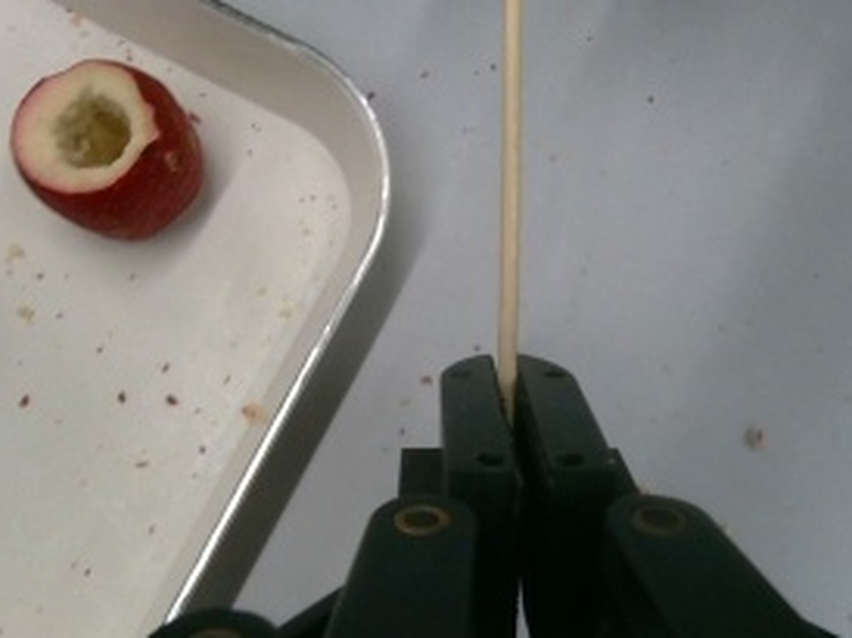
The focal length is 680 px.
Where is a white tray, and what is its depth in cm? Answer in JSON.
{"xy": [32, 412], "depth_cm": 13.0}
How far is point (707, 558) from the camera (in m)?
0.06
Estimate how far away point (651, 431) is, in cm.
13.4
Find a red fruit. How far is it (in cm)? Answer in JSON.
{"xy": [104, 141], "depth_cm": 12.3}
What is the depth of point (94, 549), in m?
0.13
